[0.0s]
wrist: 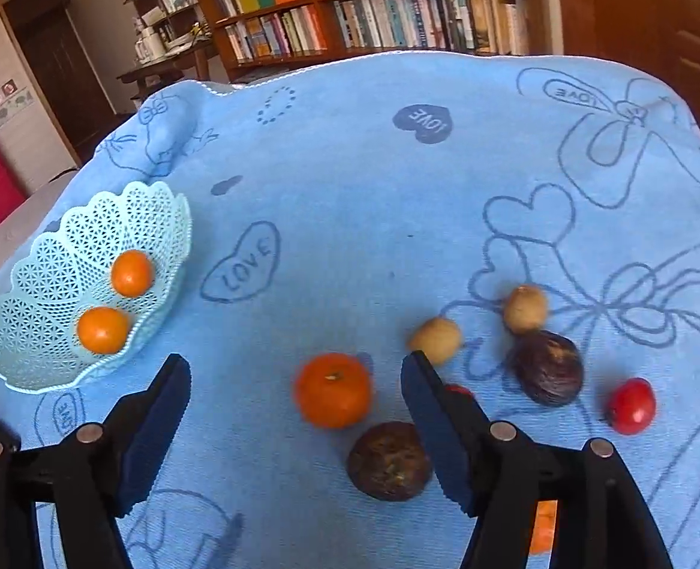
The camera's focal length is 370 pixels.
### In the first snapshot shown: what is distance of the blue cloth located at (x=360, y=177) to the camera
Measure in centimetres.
Maybe 31.0 centimeters.

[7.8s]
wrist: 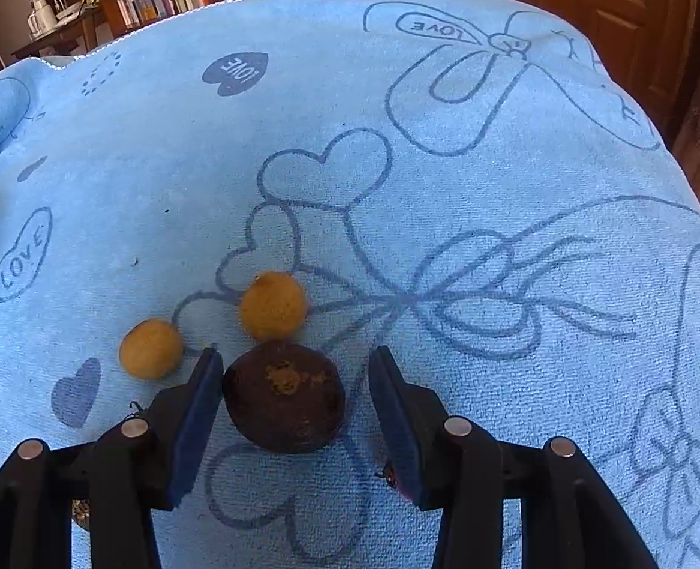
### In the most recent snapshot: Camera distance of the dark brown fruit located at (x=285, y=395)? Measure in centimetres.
11.3 centimeters.

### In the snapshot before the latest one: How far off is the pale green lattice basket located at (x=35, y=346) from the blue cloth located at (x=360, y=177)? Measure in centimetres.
About 32.6 centimeters.

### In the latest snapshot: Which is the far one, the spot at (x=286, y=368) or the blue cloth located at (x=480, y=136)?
The blue cloth located at (x=480, y=136), I'd say.

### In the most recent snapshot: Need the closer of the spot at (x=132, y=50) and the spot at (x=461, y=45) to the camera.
The spot at (x=461, y=45) is closer.

